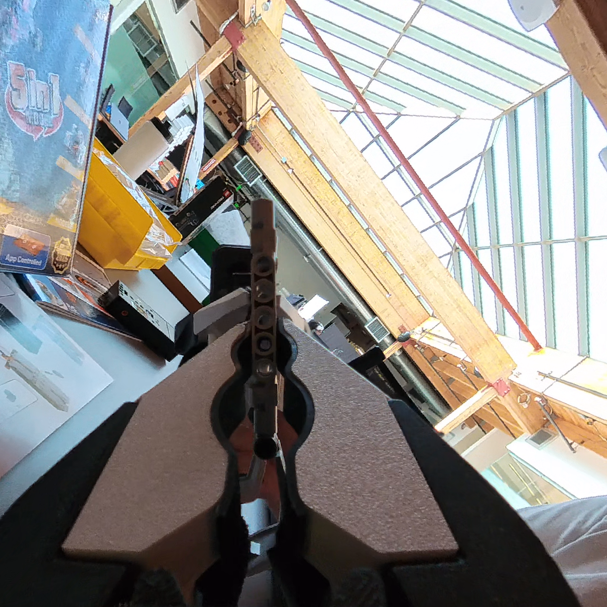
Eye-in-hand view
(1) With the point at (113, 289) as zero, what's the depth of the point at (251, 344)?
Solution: -35.4 cm
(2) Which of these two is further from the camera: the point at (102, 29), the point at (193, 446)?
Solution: the point at (102, 29)
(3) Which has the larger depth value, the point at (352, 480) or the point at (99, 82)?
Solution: the point at (99, 82)
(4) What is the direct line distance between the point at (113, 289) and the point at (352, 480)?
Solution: 47.2 cm
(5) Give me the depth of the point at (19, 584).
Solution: 5.1 cm
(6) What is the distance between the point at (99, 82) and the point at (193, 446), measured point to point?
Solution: 36.9 cm
